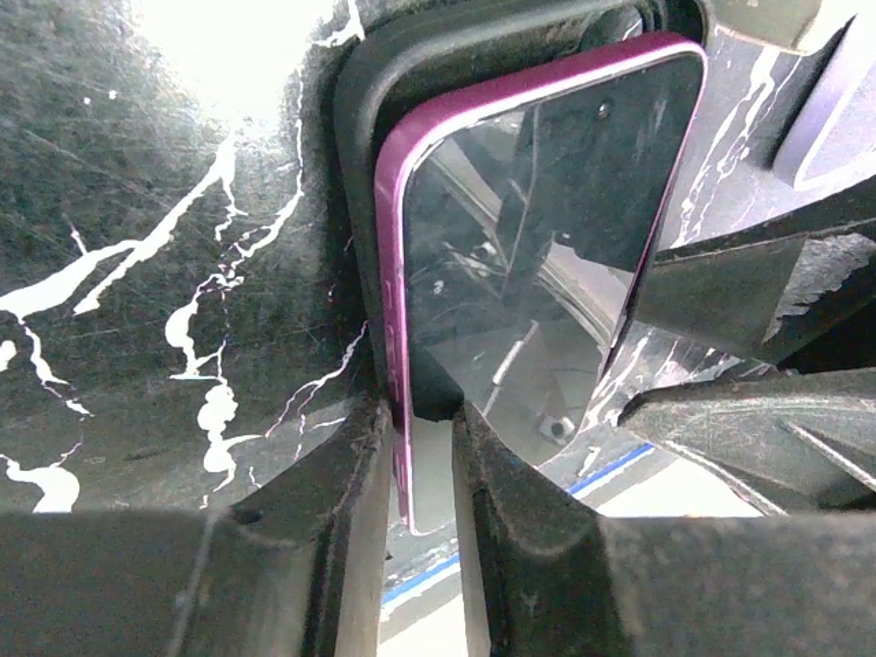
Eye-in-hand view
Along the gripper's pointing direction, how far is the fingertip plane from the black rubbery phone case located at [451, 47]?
The black rubbery phone case located at [451, 47] is 1.0 centimeters ahead.
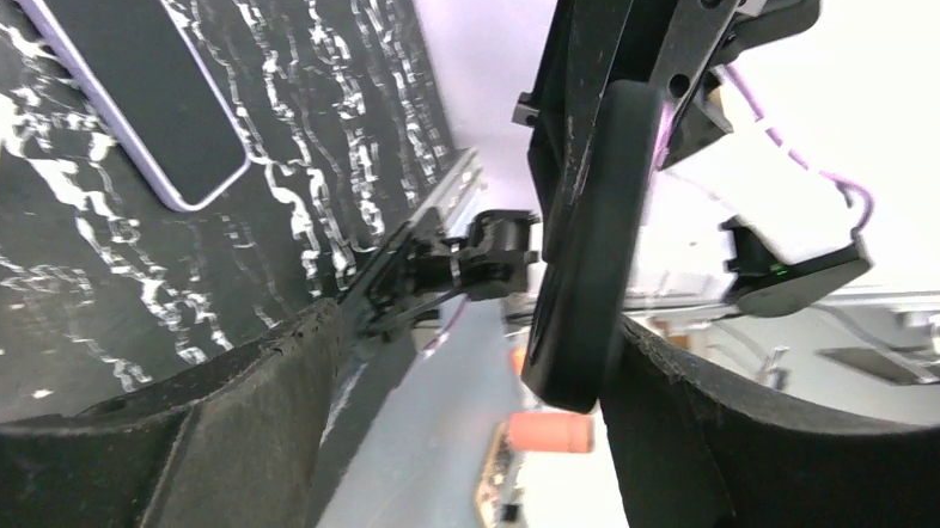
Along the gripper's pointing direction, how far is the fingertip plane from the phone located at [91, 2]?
The phone located at [91, 2] is 19.0 centimeters ahead.
